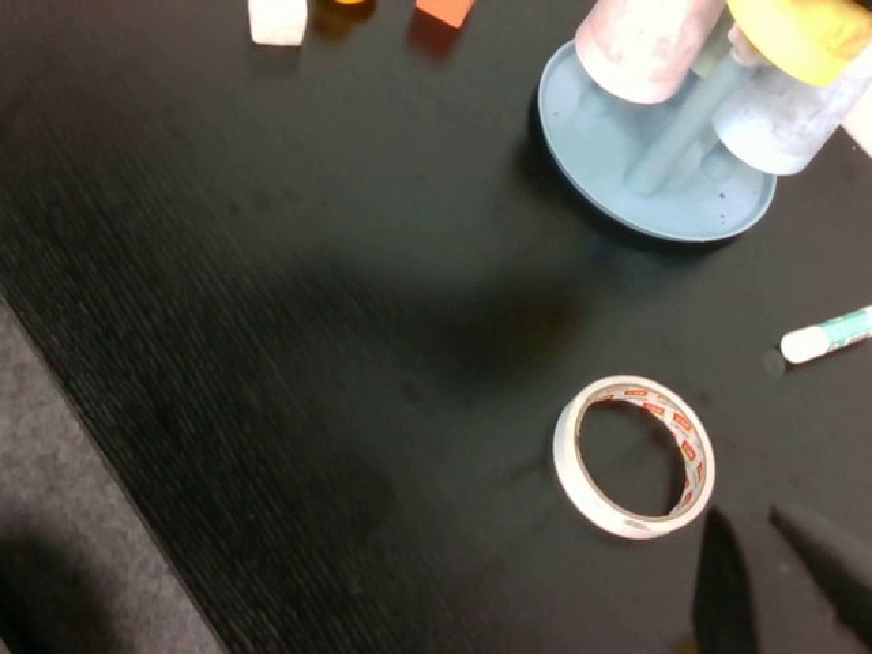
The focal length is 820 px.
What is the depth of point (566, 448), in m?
0.453
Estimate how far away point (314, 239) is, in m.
0.480
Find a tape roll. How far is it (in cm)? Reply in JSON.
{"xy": [634, 457], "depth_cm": 47.9}
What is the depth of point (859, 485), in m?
0.516
